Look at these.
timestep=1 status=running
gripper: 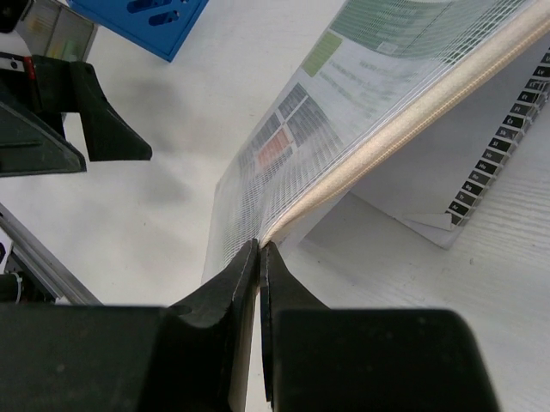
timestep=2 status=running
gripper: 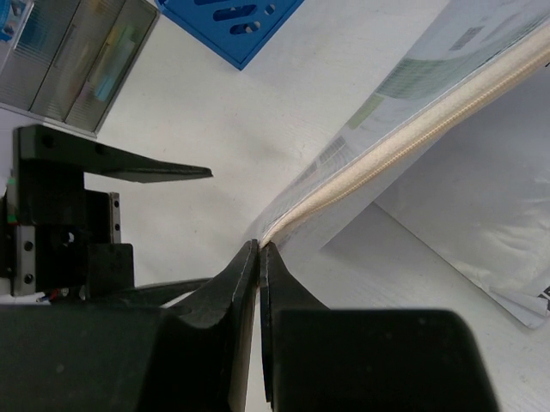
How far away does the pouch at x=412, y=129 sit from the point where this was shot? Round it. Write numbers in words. thirteen centimetres
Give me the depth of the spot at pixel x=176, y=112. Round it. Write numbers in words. fifty centimetres
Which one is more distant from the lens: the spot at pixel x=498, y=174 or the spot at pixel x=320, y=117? the spot at pixel x=320, y=117
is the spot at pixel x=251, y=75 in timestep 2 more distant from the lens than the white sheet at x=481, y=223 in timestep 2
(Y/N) Y
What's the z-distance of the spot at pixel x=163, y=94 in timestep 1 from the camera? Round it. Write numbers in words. forty-four centimetres
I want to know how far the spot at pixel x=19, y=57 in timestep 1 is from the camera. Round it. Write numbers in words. twenty-nine centimetres
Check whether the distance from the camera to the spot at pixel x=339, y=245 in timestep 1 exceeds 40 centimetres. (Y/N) N
